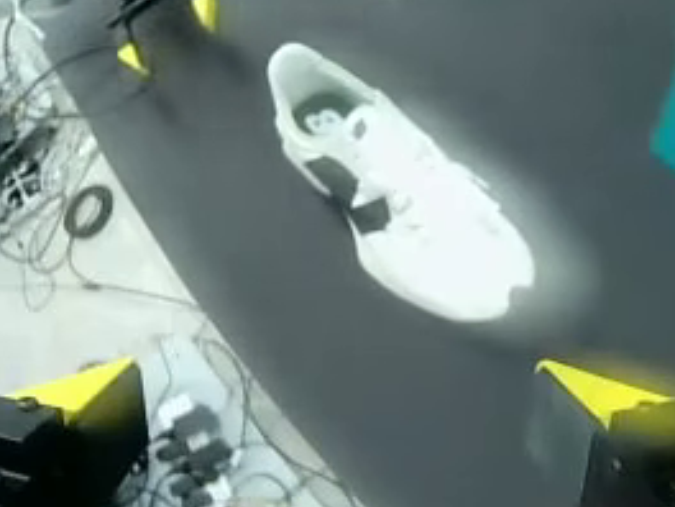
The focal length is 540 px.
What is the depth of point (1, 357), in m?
1.429
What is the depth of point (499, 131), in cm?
50.7
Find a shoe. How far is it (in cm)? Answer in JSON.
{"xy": [402, 193], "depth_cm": 40.7}
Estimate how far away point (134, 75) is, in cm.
69.5
